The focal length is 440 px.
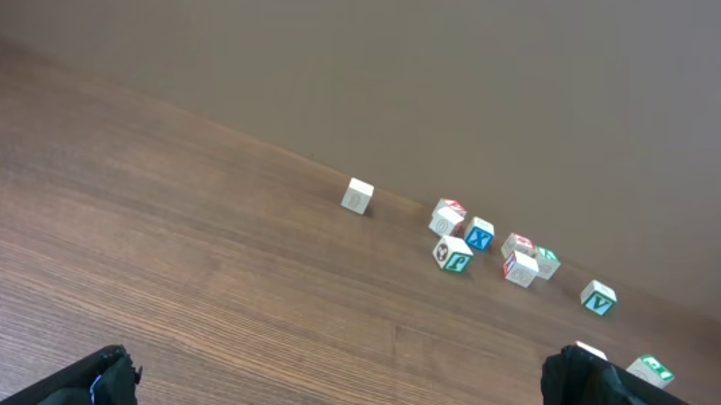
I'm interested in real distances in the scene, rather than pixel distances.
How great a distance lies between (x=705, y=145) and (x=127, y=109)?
2.486ft

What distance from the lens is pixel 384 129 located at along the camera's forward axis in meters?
0.60

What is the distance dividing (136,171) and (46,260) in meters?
0.15

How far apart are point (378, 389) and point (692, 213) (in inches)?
22.87

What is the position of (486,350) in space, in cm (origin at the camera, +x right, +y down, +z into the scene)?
(11.9, 14.1, 41.5)

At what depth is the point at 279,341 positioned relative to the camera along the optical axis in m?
0.32

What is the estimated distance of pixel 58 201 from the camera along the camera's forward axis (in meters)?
0.35

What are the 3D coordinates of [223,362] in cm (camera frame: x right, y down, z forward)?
(-9.2, 10.8, 28.8)

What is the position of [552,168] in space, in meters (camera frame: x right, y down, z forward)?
(0.268, -0.047, 0.619)

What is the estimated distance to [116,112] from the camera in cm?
51.9

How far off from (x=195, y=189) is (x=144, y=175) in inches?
1.99

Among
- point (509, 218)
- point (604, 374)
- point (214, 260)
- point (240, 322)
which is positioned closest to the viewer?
point (604, 374)

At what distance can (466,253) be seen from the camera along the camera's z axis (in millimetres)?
505

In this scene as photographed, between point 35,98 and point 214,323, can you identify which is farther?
point 35,98

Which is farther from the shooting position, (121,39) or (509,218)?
(509,218)

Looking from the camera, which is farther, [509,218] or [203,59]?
[509,218]

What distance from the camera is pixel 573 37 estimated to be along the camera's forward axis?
540 millimetres

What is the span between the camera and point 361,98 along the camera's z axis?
58.4cm

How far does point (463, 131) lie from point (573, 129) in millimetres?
146

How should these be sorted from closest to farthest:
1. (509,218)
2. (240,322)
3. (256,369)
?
(256,369)
(240,322)
(509,218)

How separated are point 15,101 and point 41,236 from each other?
0.764 feet

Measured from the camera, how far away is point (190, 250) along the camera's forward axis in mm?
368

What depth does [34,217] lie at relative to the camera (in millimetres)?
327
